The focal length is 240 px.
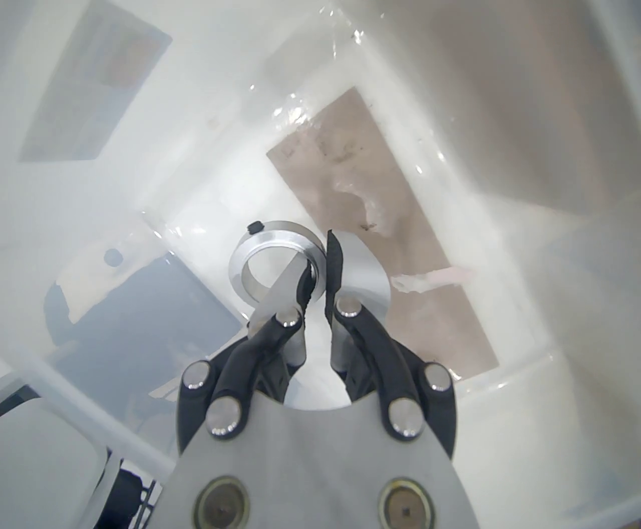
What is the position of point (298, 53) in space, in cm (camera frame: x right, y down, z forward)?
(-1.1, -10.4, 11.9)

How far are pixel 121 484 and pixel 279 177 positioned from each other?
5.204ft

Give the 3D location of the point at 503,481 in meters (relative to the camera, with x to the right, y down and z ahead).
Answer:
(0.201, 0.248, 0.236)

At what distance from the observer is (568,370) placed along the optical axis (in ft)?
0.573

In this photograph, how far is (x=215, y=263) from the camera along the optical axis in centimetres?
16.5

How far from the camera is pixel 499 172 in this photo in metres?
0.131

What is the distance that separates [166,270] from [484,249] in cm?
21.0

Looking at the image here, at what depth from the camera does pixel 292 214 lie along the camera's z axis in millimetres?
150

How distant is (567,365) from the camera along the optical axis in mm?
173

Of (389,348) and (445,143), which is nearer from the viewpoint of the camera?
(389,348)

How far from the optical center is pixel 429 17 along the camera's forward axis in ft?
0.357

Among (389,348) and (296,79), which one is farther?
(296,79)

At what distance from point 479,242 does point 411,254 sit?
42 mm

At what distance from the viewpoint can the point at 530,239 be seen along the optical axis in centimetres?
14.3

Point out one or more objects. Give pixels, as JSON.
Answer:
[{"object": "metal ring", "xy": [279, 230]}]

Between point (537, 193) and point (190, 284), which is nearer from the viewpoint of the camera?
point (537, 193)

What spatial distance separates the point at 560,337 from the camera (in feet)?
0.529

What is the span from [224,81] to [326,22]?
0.200ft
